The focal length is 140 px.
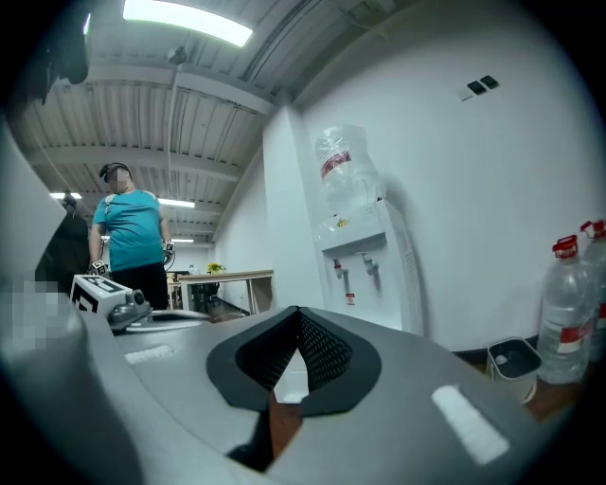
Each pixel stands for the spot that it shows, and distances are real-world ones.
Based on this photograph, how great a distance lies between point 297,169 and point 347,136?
0.552 m

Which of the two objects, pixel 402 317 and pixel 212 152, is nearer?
pixel 402 317

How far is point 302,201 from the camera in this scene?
3.188ft

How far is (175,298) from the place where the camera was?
378.0cm

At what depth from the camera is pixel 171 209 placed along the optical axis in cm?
326.3

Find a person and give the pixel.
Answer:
[127, 237]

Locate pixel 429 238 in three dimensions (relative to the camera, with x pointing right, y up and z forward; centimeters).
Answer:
(66.1, 0.1, 59.2)

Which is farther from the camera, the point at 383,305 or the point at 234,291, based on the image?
the point at 234,291

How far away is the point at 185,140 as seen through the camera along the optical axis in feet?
5.813

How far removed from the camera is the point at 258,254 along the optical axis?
2114mm

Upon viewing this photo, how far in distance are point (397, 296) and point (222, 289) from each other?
4791 mm

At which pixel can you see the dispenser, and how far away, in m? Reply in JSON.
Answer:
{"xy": [365, 256], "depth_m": 0.408}

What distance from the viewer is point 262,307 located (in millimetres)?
1990

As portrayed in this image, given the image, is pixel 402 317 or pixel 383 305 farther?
pixel 383 305

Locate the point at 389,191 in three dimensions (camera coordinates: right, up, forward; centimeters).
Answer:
(53.2, 27.9, 75.7)

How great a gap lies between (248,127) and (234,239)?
2.252 meters

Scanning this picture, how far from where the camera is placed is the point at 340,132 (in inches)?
21.55

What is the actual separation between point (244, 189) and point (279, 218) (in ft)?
6.391

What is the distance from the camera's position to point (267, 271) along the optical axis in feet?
5.109
